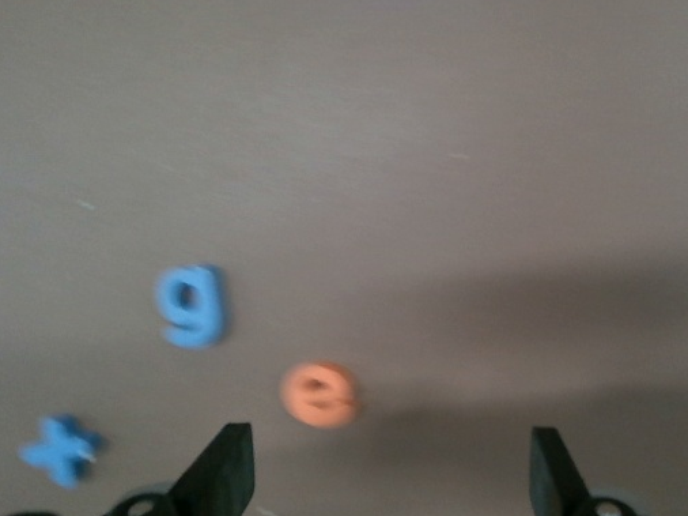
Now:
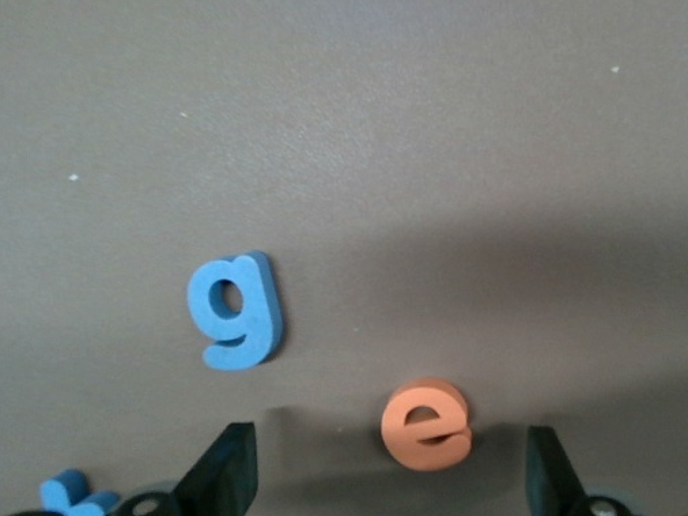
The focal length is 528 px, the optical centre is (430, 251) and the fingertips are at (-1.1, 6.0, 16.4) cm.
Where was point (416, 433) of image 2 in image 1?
[312, 398]
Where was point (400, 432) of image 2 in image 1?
[300, 396]
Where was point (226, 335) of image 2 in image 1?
[183, 322]
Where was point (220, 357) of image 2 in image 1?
[178, 337]
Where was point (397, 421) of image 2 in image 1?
[299, 389]
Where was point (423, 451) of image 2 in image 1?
[316, 411]
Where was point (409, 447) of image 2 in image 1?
[307, 408]
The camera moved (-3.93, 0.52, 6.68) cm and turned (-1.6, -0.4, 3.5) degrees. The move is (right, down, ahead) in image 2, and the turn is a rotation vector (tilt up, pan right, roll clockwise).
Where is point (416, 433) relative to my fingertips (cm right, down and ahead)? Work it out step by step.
Match in image 1: (312, 398)
Lens distortion: small
Without the rotation = (312, 398) rotated by (1.6, 0.4, -3.5) degrees = (325, 389)
Shift in x = 325 - 416 = -91 px
Pixels from centre = 325 - 430 = -105 px
Depth = (focal length * move right - pixels from centre * move ahead) / shift = (528 * (-3.93) - (-105) * 6.68) / (-91) = (-2075.04 - (-701.4)) / (-91) = -1373.64 / (-91) = 15.1 cm
Right of the camera = (x - centre x) * depth / focal length = (416 - 430) * 15.1 / 528 = -0.4 cm
Down from the camera = (y - centre y) * depth / focal length = (433 - 251) * 15.1 / 528 = 5.2 cm
From the fingertips = (right, down, depth) - fingertips = (-0.4, 5.2, 15.1) - (-1.1, 6.0, 16.4) = (0.7, -0.8, -1.3) cm
Between the fingers? yes
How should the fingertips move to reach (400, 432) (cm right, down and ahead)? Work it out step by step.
Match in image 1: (300, 396)
Lens distortion: small
Without the rotation = (300, 396) rotated by (1.6, 0.4, -3.5) degrees = (313, 388)
Shift in x = 313 - 400 = -87 px
Pixels from centre = 313 - 430 = -117 px
Depth = (focal length * move right - pixels from centre * move ahead) / shift = (528 * (-3.93) - (-117) * 6.68) / (-87) = (-2075.04 - (-781.56)) / (-87) = -1293.48 / (-87) = 14.9 cm
Right of the camera = (x - centre x) * depth / focal length = (400 - 430) * 14.9 / 528 = -0.8 cm
Down from the camera = (y - centre y) * depth / focal length = (432 - 251) * 14.9 / 528 = 5.1 cm
From the fingertips = (right, down, depth) - fingertips = (-0.8, 5.1, 14.9) - (-1.1, 6.0, 16.4) = (0.3, -0.9, -1.5) cm
Between the fingers? maybe
